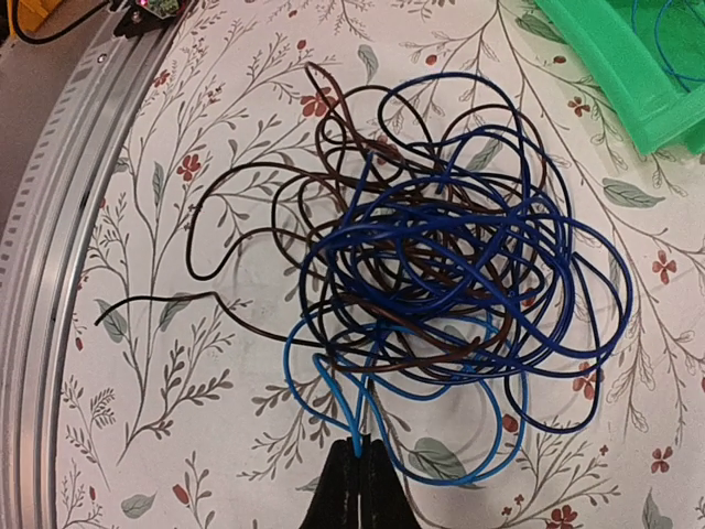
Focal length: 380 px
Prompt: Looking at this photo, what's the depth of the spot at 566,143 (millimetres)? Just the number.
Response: 149

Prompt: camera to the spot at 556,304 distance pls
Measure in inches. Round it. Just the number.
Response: 5

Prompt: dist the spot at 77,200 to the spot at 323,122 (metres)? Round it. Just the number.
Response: 0.18

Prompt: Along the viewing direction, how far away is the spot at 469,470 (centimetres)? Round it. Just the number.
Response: 12

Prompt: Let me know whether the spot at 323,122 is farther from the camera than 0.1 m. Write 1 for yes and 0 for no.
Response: 1

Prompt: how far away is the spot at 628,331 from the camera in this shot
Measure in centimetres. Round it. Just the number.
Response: 12

